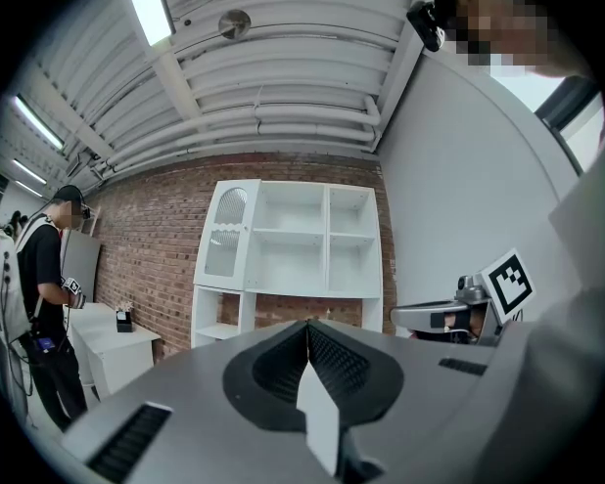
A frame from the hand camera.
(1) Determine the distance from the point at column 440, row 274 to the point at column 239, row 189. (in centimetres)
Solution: I'd say 126.7 cm.
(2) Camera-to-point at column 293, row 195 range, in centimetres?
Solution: 97.7 cm or so.
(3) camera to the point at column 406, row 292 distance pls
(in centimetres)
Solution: That's 88.2 cm.
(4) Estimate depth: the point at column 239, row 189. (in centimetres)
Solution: Depth: 84.8 cm.
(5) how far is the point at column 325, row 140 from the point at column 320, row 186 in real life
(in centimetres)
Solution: Roughly 69.2 cm in a straight line.
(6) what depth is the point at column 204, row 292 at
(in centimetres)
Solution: Roughly 73.9 cm.
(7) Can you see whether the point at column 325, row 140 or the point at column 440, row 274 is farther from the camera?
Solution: It would be the point at column 325, row 140.
